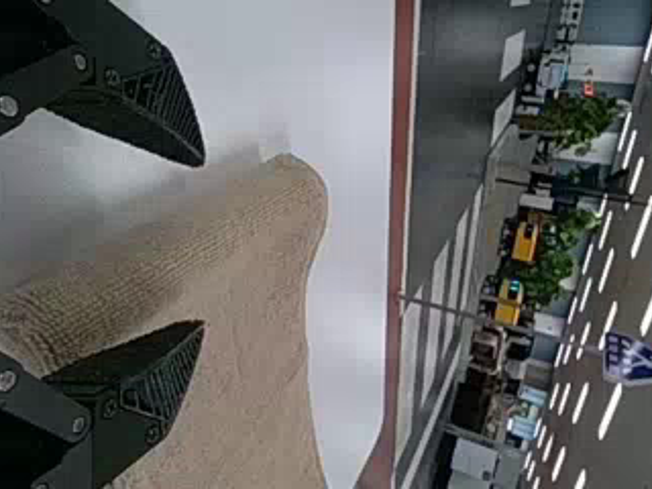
less depth (point (x=510, y=45) vs point (x=408, y=375)): Point (x=408, y=375).
point (x=398, y=245) or point (x=608, y=53) nearer camera: Point (x=398, y=245).
measured depth of point (x=522, y=109): 8.42 m.
closest between point (x=125, y=161) and point (x=461, y=253): Point (x=125, y=161).
